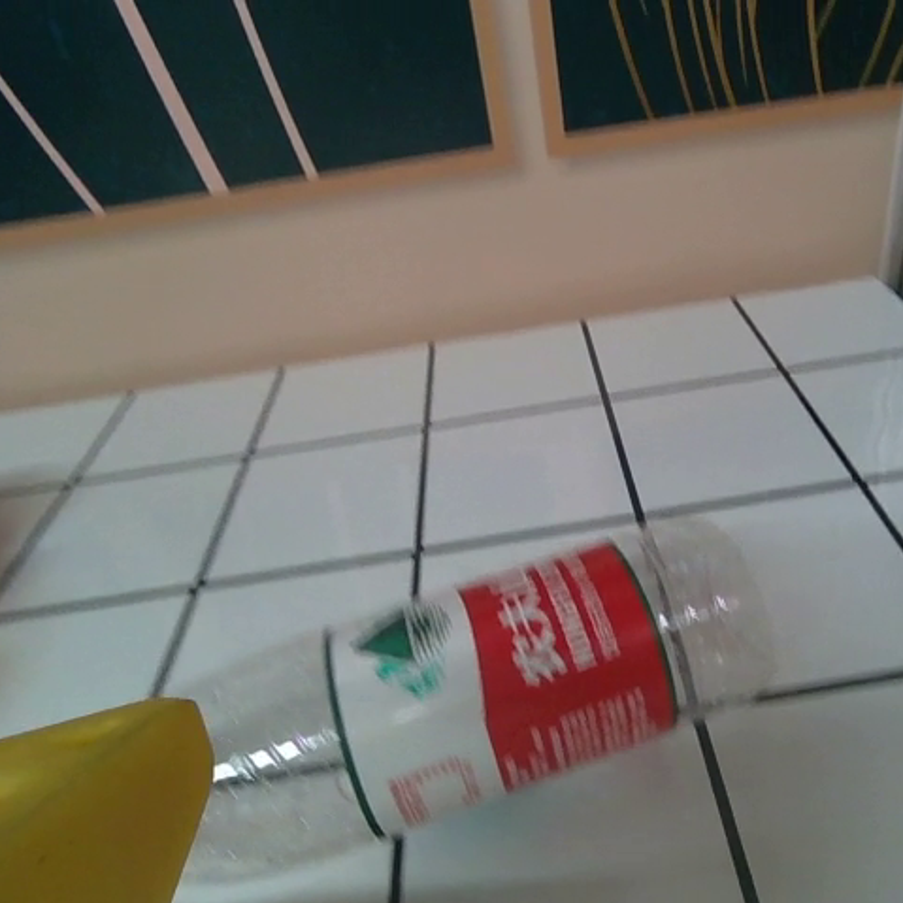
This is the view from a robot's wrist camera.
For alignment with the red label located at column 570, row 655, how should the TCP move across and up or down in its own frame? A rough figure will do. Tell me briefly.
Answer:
Shift 2 mm to the right and 67 mm down.
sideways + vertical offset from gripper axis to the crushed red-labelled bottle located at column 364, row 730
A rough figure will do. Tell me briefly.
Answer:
It's 52 mm to the left and 77 mm down.
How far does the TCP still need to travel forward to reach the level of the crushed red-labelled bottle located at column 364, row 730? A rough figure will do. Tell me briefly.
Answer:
The crushed red-labelled bottle located at column 364, row 730: 74 mm.
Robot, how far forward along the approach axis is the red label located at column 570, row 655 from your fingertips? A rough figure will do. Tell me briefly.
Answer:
Close to 92 mm.
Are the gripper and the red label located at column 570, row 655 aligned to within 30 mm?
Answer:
No.
